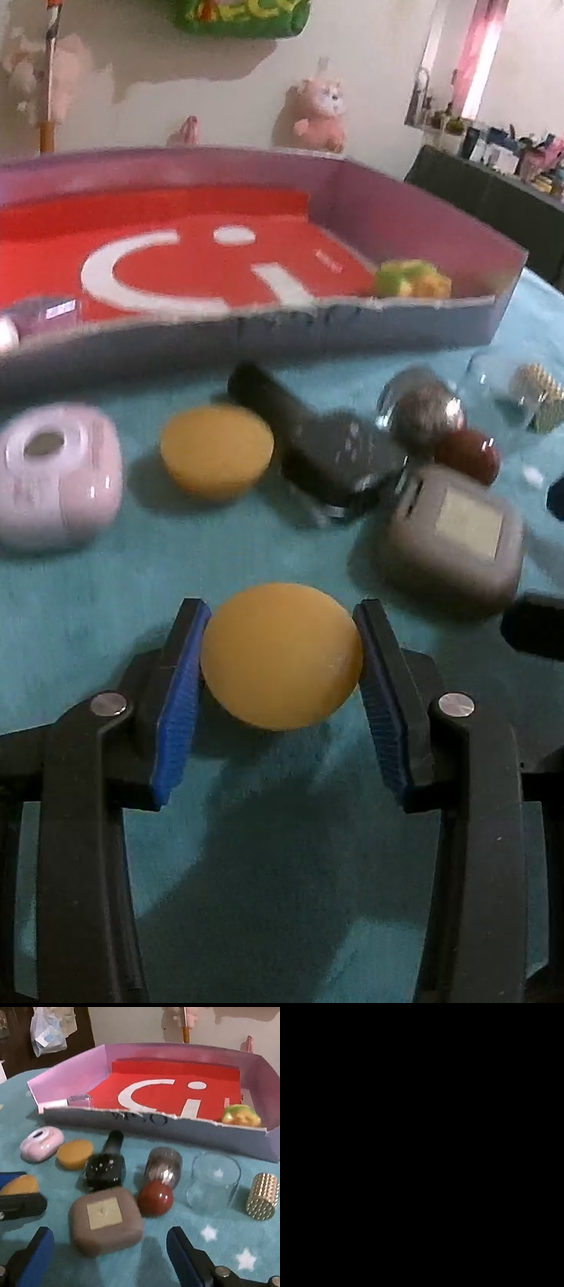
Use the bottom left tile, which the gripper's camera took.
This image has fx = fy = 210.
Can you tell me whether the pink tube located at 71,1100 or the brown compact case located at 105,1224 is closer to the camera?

The brown compact case.

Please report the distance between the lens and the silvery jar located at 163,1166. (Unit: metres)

Roughly 0.156 meters.

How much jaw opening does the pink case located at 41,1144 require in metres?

Roughly 0.054 meters.

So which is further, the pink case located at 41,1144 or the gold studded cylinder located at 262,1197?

The pink case.

